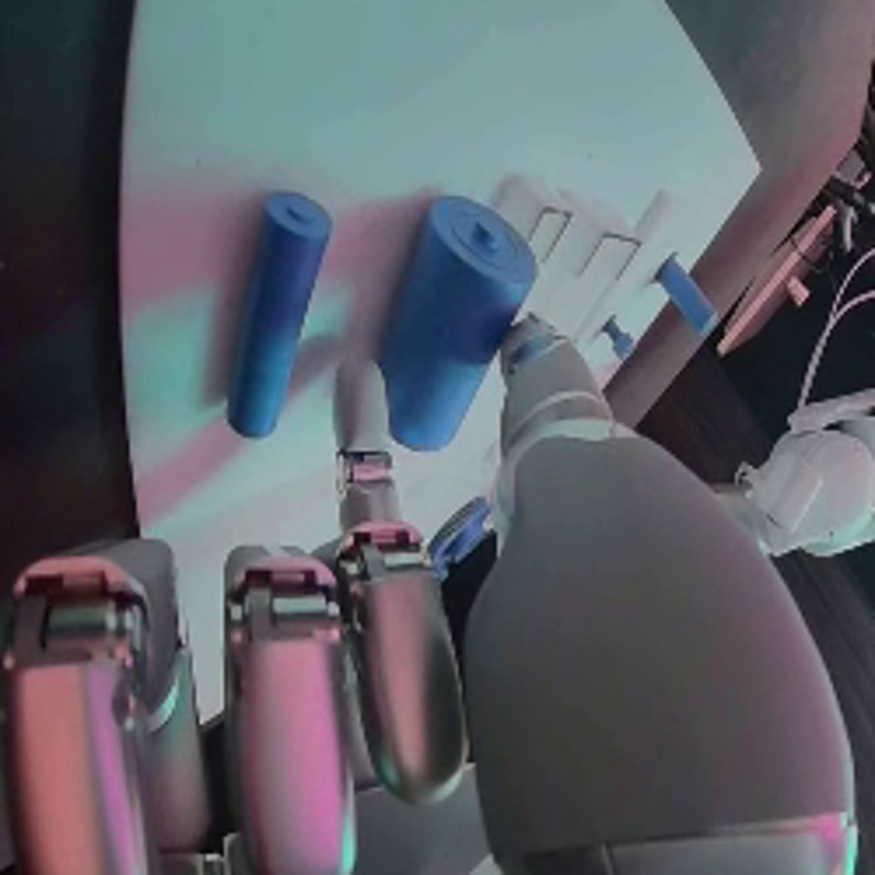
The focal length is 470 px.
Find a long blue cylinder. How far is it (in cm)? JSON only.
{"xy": [292, 229], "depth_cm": 8.2}
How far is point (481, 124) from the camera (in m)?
0.108
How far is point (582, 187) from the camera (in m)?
0.156
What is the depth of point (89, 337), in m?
0.079
